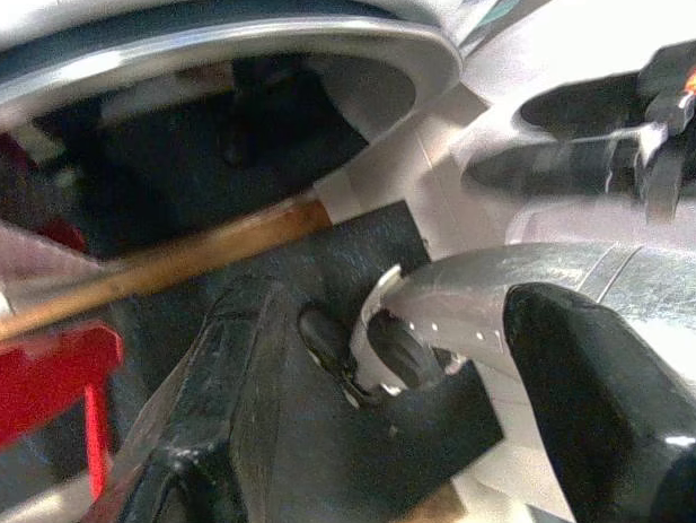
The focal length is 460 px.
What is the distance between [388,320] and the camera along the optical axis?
400 mm

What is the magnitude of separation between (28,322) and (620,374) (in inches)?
26.98

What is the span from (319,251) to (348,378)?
0.238 meters

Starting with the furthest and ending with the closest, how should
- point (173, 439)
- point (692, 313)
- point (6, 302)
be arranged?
point (6, 302) → point (692, 313) → point (173, 439)

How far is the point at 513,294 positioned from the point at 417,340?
0.936 feet

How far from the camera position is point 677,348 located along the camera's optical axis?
0.177 metres

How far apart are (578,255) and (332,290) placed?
0.561m

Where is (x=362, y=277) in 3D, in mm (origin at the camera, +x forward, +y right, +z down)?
(779, 25, 27)

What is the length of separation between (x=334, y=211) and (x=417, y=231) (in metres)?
0.154

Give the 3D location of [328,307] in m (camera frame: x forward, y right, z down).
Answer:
(0.768, -0.032, 0.077)

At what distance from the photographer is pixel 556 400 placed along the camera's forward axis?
0.079 metres

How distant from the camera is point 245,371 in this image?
6.5 centimetres

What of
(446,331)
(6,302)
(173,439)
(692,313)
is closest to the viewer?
(173,439)

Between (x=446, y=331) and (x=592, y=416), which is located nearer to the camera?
(x=592, y=416)

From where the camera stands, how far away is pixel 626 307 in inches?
7.88

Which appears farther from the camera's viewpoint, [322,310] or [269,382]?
[322,310]

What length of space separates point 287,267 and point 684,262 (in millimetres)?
608

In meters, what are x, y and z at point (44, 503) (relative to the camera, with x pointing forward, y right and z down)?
(0.629, -0.411, 0.327)

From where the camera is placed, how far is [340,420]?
72.2cm

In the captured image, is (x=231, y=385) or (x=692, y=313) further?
(x=692, y=313)

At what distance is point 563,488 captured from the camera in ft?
0.249

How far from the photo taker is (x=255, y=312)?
7.7 cm

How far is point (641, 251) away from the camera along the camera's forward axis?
0.214 metres
